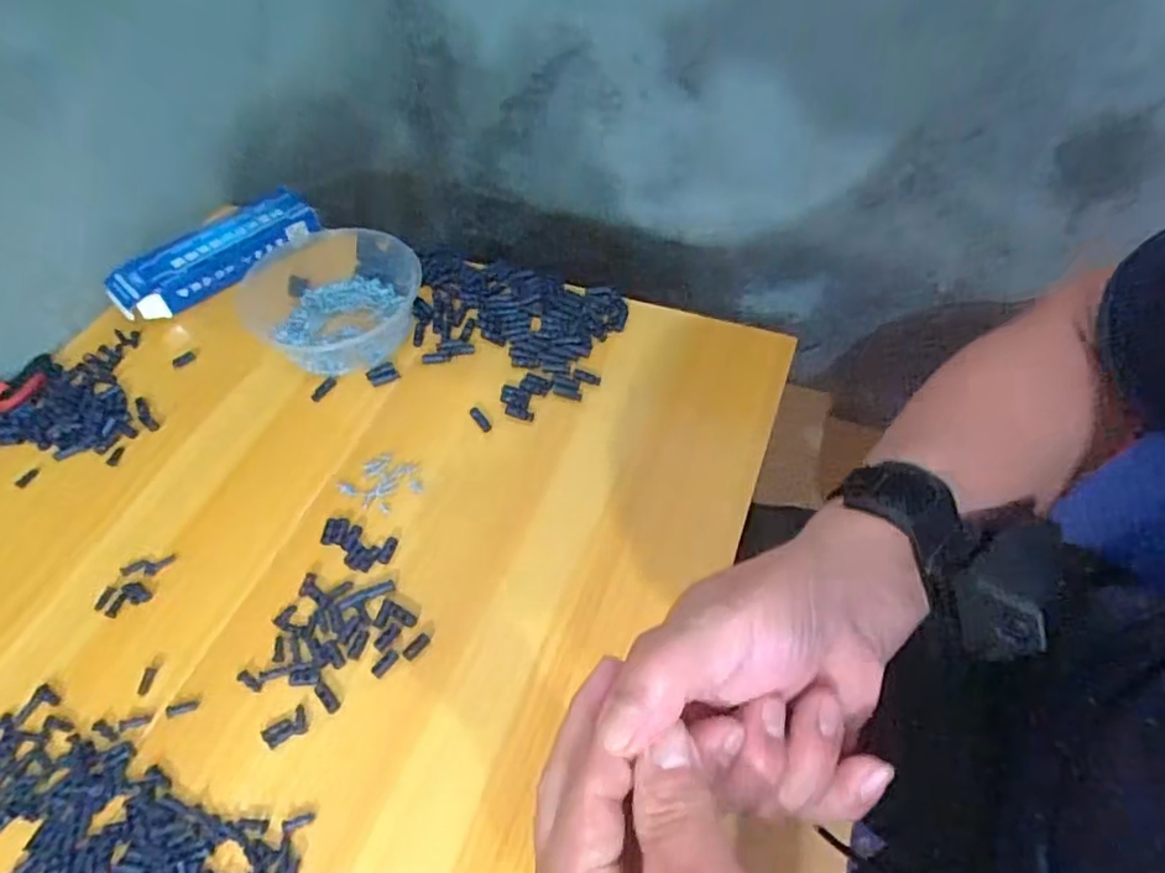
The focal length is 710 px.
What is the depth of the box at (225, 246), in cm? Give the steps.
Edge pixels: (116, 306), (314, 209)
Real size ≈ 19.6 cm
Apparent size = sqrt((314 - 116)^2 + (306 - 209)^2) = 220 px
Depth = focal length * real size / apparent size = 710 * 19.6 / 220 = 63.3 cm
